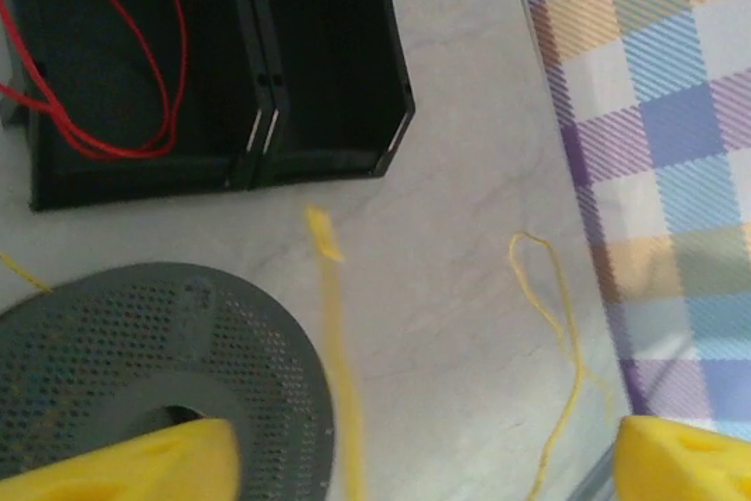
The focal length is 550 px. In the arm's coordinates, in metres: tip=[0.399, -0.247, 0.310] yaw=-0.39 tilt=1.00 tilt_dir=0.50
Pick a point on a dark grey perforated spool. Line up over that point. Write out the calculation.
Dark grey perforated spool: pixel (101, 361)
Spot straight below the gripper: (76, 407)
Offset right in the picture ~ 0.008 m
Offset up in the picture ~ 0.021 m
Picture right, in the arm's axes = (cos(yaw), sin(yaw)) = (cos(-0.39), sin(-0.39)) = (0.925, -0.380)
Picture up, in the arm's axes = (-sin(yaw), cos(yaw)) = (0.380, 0.925)
Move = offset right * picture right + offset up * picture up = 0.008 * (0.925, -0.380) + 0.021 * (0.380, 0.925) = (0.015, 0.016) m
Goal = tip + move = (0.399, -0.247) + (0.015, 0.016) = (0.414, -0.231) m
Distance to move = sqrt(0.015**2 + 0.016**2) = 0.022 m
Lined up before the move (within 0.02 m)? 0.022 >= 0.02, so no
